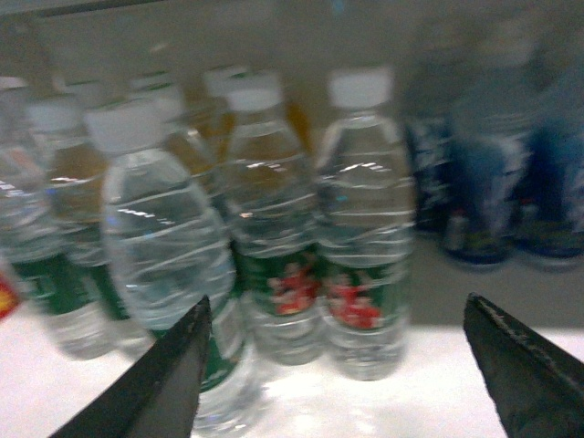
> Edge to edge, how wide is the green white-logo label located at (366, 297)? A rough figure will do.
2 inches
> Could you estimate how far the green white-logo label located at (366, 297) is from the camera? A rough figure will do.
9 inches
